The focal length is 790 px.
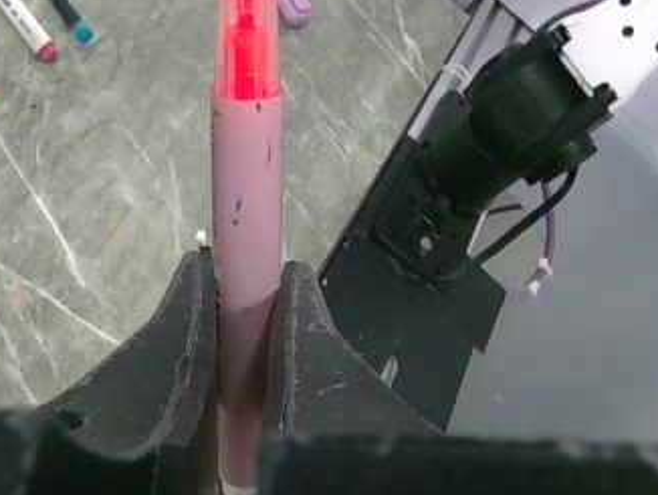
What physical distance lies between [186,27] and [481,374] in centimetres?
31.3

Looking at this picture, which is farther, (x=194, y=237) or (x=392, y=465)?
(x=194, y=237)

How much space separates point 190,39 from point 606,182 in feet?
1.388

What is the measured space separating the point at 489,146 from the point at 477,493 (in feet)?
1.718

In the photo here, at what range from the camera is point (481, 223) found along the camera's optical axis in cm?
61.3

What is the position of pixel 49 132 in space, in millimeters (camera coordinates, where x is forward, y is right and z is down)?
(442, -160, -66)

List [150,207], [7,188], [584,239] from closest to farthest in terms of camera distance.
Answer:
[7,188]
[150,207]
[584,239]

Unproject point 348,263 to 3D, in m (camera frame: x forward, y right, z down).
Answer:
(0.520, 0.012, 0.010)

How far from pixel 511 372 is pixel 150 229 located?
26.9cm

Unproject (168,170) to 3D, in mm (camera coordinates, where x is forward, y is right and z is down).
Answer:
(478, -98, -47)

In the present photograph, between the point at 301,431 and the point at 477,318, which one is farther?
the point at 477,318

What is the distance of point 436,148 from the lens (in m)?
0.586

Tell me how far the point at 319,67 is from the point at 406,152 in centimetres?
9.4

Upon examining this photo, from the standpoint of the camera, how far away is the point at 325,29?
63.1 centimetres

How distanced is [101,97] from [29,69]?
4.5 cm

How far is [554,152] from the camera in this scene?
508 millimetres

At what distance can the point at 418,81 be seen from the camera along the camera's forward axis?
669mm

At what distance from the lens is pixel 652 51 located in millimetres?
472

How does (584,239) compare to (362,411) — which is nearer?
(362,411)

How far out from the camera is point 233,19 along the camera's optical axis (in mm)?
106

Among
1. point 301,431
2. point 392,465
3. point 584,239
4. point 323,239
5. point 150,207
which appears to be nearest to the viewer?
point 392,465

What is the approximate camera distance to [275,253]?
0.414 ft

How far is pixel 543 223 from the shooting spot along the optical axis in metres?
0.659
